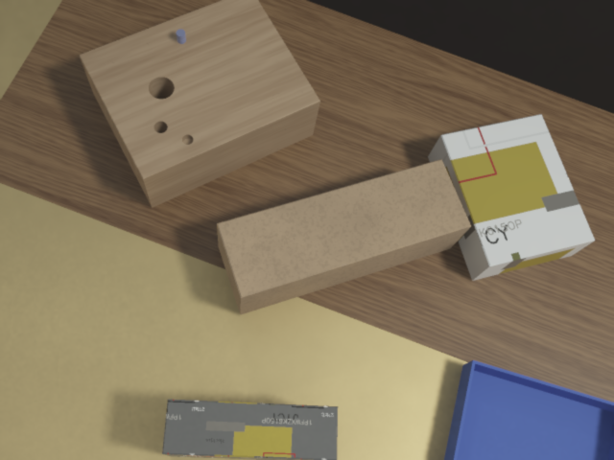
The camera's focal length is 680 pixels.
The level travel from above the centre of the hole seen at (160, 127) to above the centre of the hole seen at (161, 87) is 1.3in.
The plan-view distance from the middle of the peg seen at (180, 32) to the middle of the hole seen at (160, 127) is 3.0in.
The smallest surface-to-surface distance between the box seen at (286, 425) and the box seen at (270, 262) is 2.8in.
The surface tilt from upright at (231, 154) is 0 degrees.
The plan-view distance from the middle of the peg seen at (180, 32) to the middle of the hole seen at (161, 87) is 1.8in.
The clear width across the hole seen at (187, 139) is 0.3in.
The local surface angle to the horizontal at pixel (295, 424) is 0 degrees.
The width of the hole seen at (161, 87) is 0.8in.
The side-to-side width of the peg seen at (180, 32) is 0.3in.
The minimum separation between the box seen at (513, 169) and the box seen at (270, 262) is 0.3in.
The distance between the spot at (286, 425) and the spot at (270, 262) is 4.4in.
